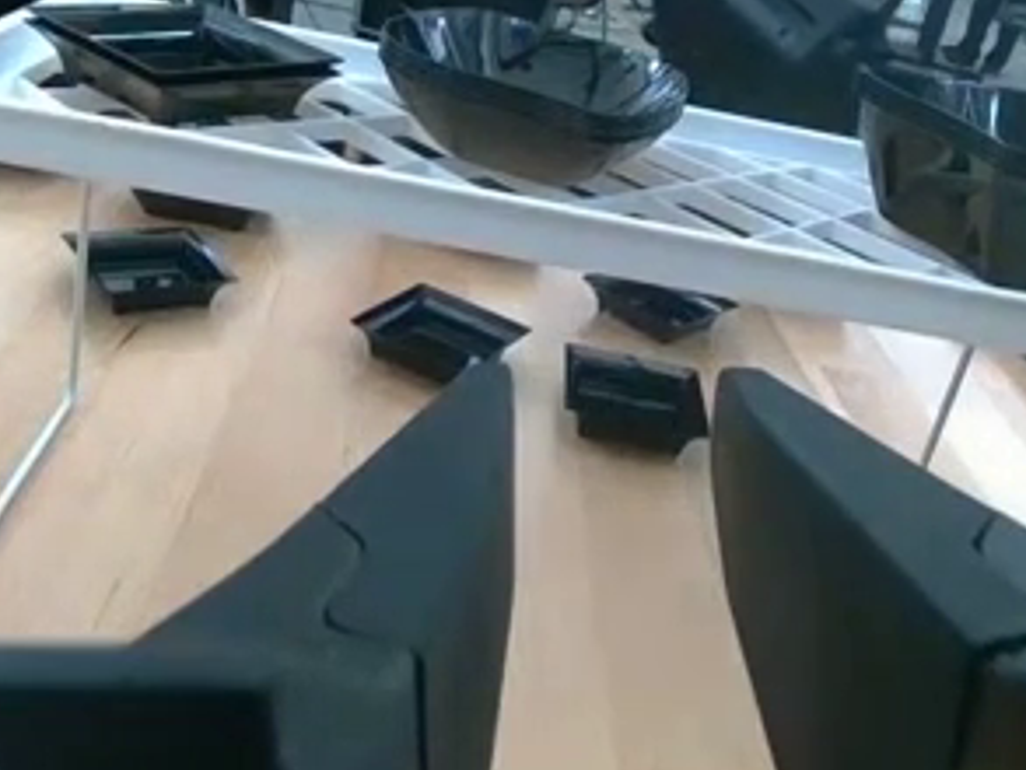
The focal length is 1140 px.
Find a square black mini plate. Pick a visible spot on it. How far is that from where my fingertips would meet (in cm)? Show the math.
Where the fingertips would meet: at (616, 453), depth ≈ 10.9 cm
Square black mini plate: at (428, 330), depth ≈ 49.1 cm
Forward = object depth - fingertip depth = 49.1 - 10.9 = 38.2 cm
Right of the fingertips ≈ -4.3 cm
Down from the fingertips ≈ 1.2 cm
Total distance = √(forward² + right² + down²) = √(38.2² + (-4.3)² + 1.2²) = 38.5 cm
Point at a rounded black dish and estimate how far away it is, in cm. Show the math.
Pixel: (541, 103)
Opposite edges: (382, 61), (659, 134)
Span in the image = √((659 - 382)² + (134 - 61)²) = 286 px
Real span ≈ 7.0 cm
Depth = focal length × real span / span in the image = 1140 × 7.0 / 286 = 27.9 cm
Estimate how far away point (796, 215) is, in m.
0.293
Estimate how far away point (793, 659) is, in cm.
8.3
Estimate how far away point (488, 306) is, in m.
0.557
